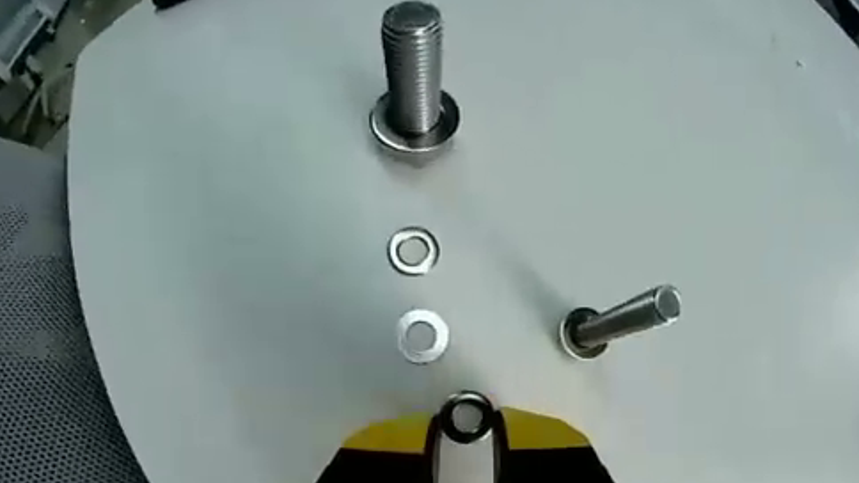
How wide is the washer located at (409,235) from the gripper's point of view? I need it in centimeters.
1.9 cm
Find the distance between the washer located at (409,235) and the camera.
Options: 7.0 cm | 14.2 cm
14.2 cm
